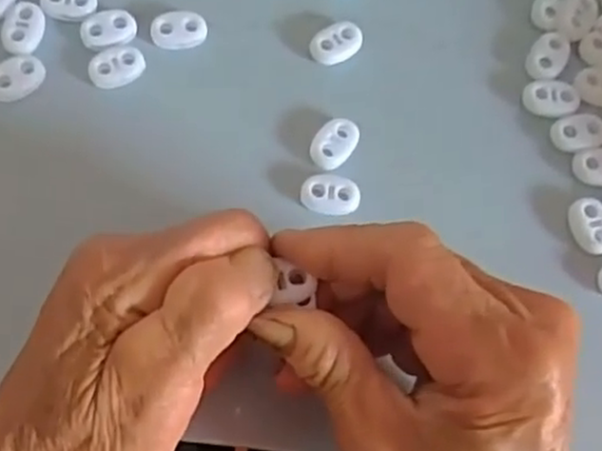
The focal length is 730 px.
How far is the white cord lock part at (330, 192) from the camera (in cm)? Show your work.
Edges: (299, 194), (360, 194)
Actual size ≈ 2.3 cm
Size in the image = 360 - 299 = 61 px
Depth = focal length * actual size / size in the image = 730 * 2.3 / 61 = 27.5 cm
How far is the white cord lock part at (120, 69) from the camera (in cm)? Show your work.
Edges: (87, 66), (145, 66)
Actual size ≈ 2.2 cm
Size in the image = 145 - 87 = 58 px
Depth = focal length * actual size / size in the image = 730 * 2.2 / 58 = 27.7 cm
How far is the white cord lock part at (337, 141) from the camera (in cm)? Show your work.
Edges: (351, 120), (317, 166)
Actual size ≈ 2.2 cm
Size in the image = sqrt((351 - 317)^2 + (166 - 120)^2) = 57 px
Depth = focal length * actual size / size in the image = 730 * 2.2 / 57 = 28.2 cm
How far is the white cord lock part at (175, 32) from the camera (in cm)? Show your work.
Edges: (150, 29), (207, 29)
Actual size ≈ 2.3 cm
Size in the image = 207 - 150 = 57 px
Depth = focal length * actual size / size in the image = 730 * 2.3 / 57 = 29.5 cm
